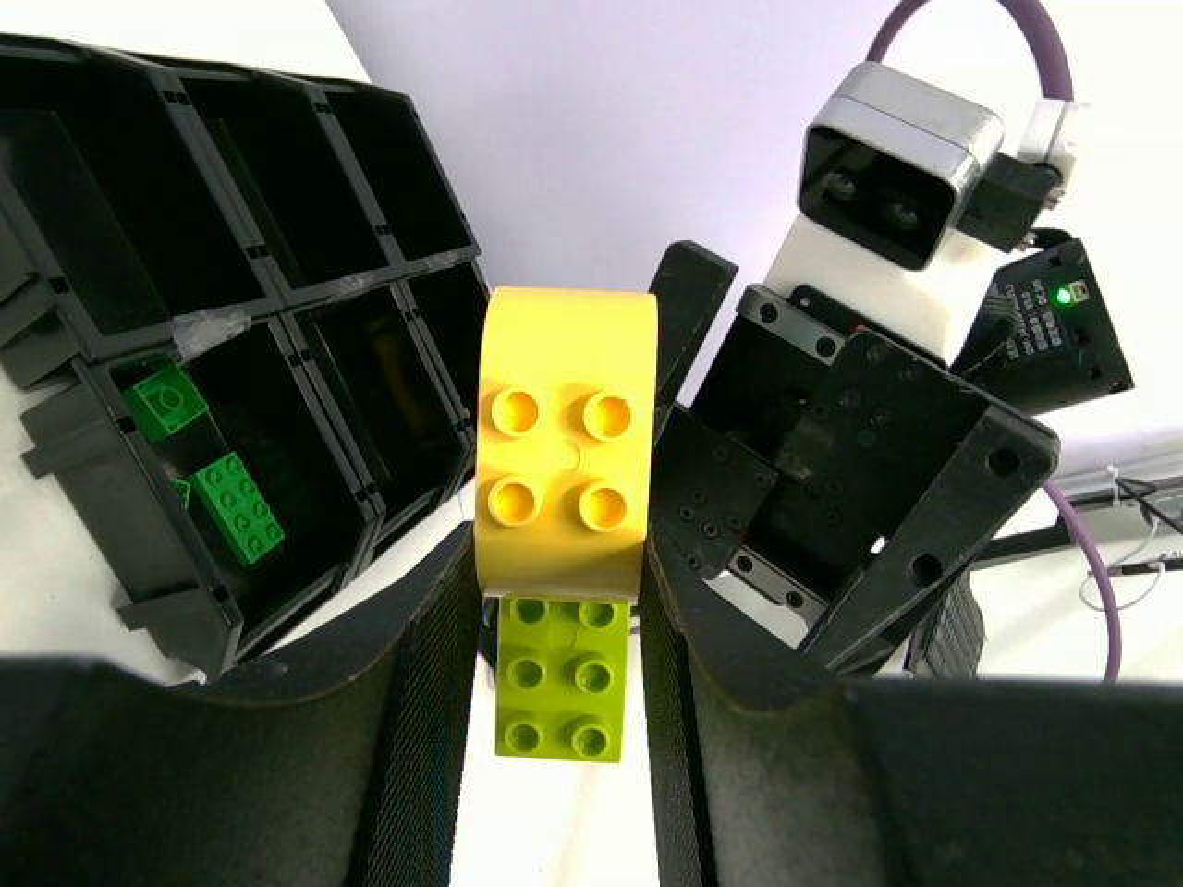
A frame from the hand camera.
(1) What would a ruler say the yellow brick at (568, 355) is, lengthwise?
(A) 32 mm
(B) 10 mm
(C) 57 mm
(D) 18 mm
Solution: C
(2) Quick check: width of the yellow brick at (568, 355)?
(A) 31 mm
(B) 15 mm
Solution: A
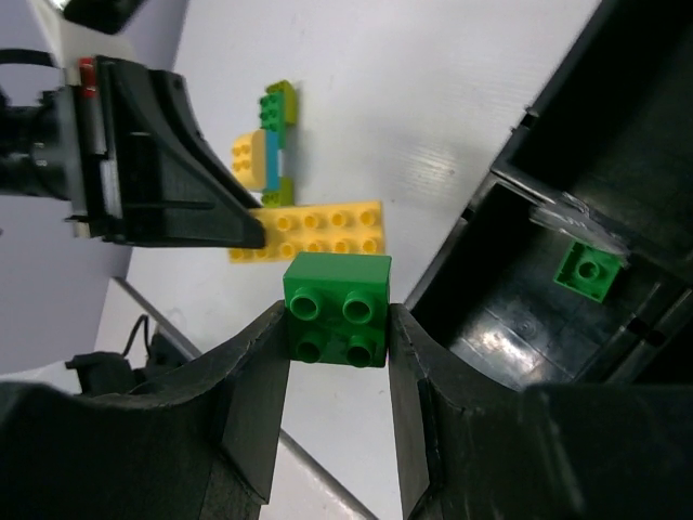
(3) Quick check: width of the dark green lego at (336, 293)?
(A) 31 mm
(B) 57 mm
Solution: A
